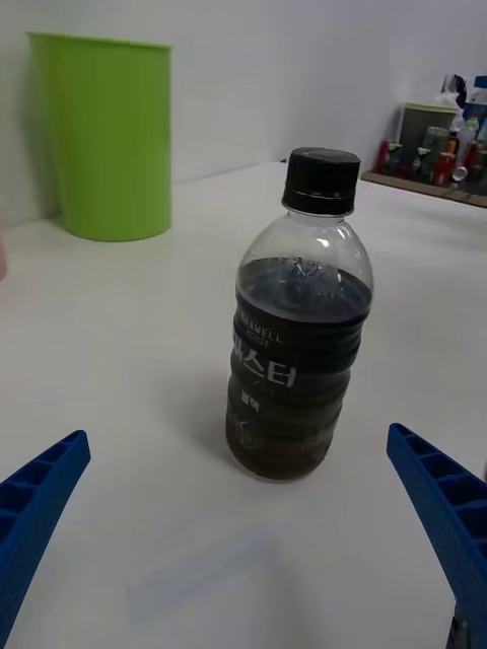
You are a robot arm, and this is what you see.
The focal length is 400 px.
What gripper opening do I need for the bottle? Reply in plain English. Maybe 6.4 centimetres.
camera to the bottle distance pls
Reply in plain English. That's 18.7 centimetres.
